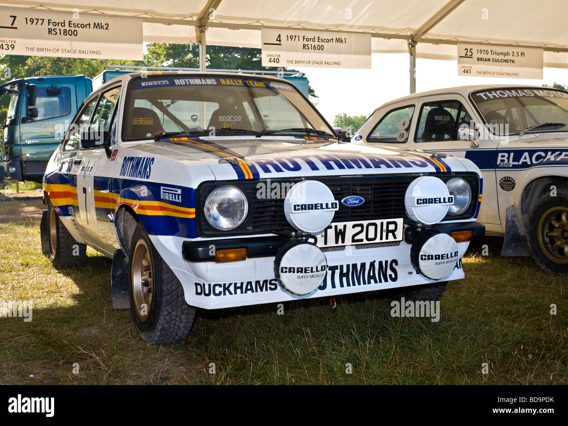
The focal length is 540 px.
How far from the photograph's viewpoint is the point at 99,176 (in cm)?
374

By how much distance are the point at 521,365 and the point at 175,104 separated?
2.77 metres

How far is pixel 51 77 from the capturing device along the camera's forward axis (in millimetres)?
13039

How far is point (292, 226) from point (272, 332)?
3.12 ft

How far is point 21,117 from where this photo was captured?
12957 mm

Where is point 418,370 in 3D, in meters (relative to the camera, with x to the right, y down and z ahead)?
(0.69, 0.81, 2.75)

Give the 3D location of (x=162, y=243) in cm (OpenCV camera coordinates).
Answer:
(-62, 15, 275)

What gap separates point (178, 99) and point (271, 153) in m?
1.22

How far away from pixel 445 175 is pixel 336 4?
645cm

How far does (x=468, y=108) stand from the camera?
5.45m

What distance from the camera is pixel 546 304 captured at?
3.86 meters

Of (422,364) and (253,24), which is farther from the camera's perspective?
(253,24)

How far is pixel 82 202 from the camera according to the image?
13.8 feet

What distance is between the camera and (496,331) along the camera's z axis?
331 centimetres

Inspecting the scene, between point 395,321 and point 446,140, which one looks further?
point 446,140

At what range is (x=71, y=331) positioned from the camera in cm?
350

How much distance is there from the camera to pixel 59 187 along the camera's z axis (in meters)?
4.82

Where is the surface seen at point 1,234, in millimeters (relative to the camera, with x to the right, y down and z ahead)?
(-3974, 301, 7521)

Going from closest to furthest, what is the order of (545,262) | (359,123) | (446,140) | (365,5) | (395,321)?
(395,321)
(545,262)
(446,140)
(365,5)
(359,123)

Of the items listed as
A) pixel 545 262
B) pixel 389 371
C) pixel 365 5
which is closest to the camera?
pixel 389 371

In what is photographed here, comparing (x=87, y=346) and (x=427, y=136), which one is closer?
(x=87, y=346)

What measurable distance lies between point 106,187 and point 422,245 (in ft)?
6.88

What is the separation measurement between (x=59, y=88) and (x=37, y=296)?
9.83 metres
